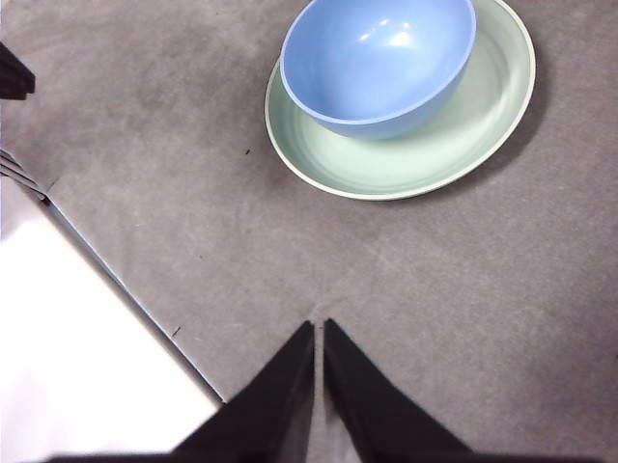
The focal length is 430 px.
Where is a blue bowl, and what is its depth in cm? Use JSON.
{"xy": [372, 67], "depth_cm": 35.4}
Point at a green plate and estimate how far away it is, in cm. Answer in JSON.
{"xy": [410, 164], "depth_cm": 32.1}
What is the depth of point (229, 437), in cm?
7.0
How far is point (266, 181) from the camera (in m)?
0.360
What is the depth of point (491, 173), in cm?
30.3
